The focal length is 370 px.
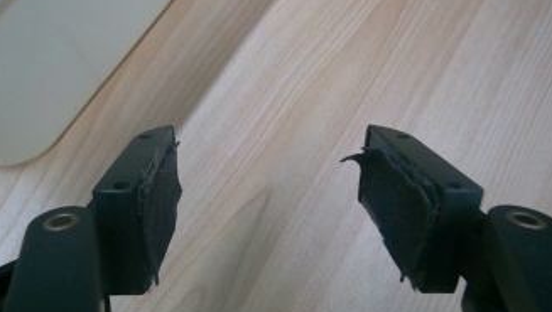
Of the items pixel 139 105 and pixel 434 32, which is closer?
pixel 139 105

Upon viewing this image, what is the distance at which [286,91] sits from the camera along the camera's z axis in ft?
0.579

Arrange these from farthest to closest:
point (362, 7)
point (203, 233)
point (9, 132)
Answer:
point (362, 7), point (203, 233), point (9, 132)

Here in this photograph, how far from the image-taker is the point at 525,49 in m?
0.199

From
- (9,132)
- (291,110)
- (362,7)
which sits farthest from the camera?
(362,7)

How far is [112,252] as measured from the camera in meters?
0.075

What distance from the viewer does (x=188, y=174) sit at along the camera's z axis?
0.159 m

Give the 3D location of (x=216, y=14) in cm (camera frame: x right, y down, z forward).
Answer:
(-3.0, -7.2, 18.5)

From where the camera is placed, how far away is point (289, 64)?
0.181 m

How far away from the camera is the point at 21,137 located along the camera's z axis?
13.1 cm

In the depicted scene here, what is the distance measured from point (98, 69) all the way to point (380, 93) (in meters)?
0.130

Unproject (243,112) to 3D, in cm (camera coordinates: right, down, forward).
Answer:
(-1.5, -2.0, 17.1)

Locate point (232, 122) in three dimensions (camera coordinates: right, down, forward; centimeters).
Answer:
(-2.1, -1.6, 16.9)

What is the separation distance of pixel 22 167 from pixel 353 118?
0.151 meters

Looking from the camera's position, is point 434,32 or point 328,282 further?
point 434,32

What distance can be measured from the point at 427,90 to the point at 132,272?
16.1 cm

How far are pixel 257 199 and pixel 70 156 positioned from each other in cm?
8.5

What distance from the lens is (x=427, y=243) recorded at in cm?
6.3

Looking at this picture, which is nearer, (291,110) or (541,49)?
(291,110)

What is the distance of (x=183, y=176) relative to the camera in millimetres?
159

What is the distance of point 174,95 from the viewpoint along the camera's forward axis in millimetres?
169

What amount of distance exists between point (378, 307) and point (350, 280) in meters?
0.015
